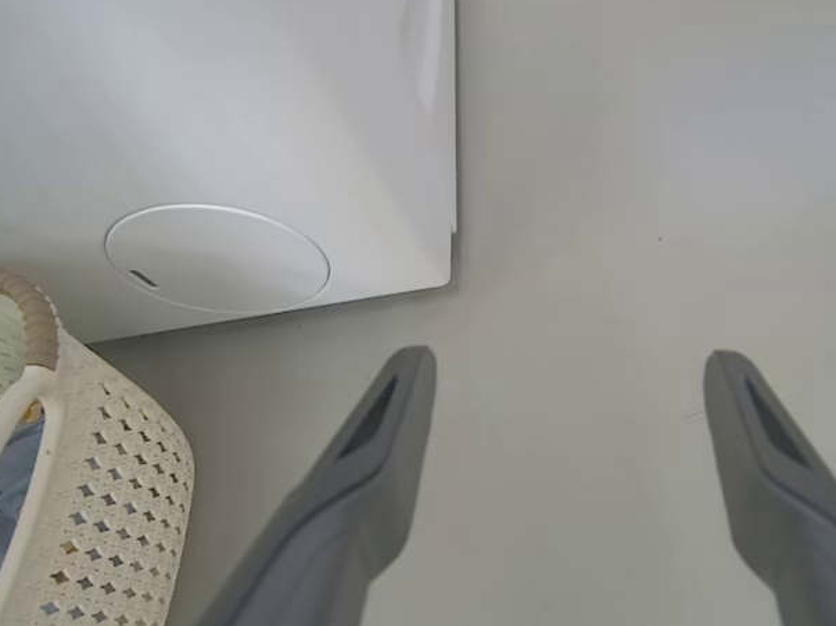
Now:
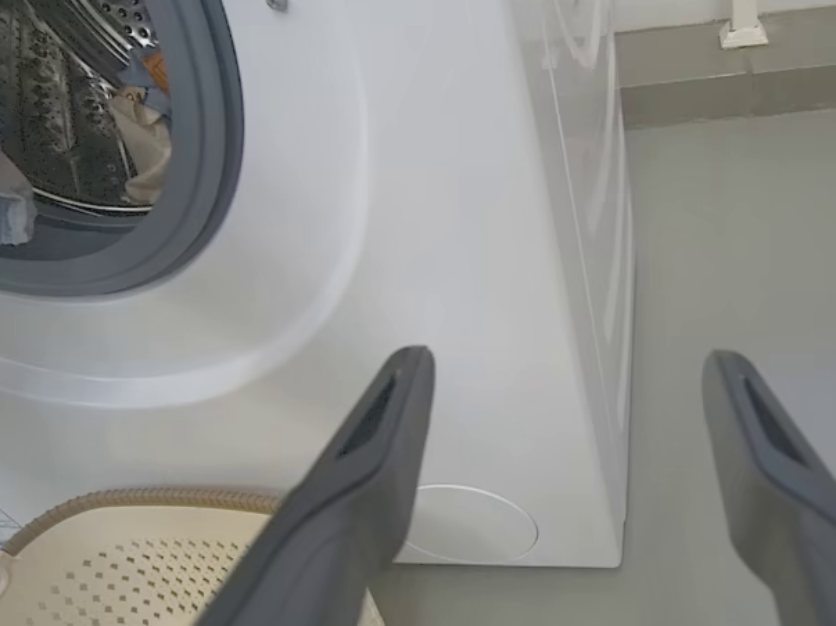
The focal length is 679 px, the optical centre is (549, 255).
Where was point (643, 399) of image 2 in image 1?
[474, 84]
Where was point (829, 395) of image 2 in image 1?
[699, 42]
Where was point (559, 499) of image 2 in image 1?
[330, 202]
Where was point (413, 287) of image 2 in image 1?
out of view
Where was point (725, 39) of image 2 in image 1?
out of view
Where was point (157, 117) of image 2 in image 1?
out of view
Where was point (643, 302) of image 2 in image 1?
out of view
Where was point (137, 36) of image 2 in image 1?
out of view
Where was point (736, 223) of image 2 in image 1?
out of view
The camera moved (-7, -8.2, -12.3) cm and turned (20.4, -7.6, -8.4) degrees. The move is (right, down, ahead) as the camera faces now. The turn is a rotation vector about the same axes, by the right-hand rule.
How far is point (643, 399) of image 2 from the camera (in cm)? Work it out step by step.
Match in image 1: (474, 84)
Lens distortion: small
Without the rotation = (474, 84) rotated by (-20.4, 7.6, 8.4) degrees = (573, 327)
Shift in y = 327 - 399 = -72 px
Pixels from centre = 327 - 255 = 72 px
Depth = (focal length · move down - pixels from centre · move ahead) / shift = (679 · (-8.2) - 72 · (-12.3)) / (-72) = (-5567.8 - (-885.6)) / (-72) = -4682.2 / (-72) = 65.0 cm
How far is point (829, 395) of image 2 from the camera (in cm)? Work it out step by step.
Match in image 1: (699, 42)
Lens distortion: small
Without the rotation = (699, 42) rotated by (-20.4, 7.6, 8.4) degrees = (801, 317)
Shift in y = 317 - 395 = -78 px
Pixels from centre = 317 - 255 = 62 px
Depth = (focal length · move down - pixels from centre · move ahead) / shift = (679 · (-8.2) - 62 · (-12.3)) / (-78) = (-5567.8 - (-762.6)) / (-78) = -4805.2 / (-78) = 61.6 cm
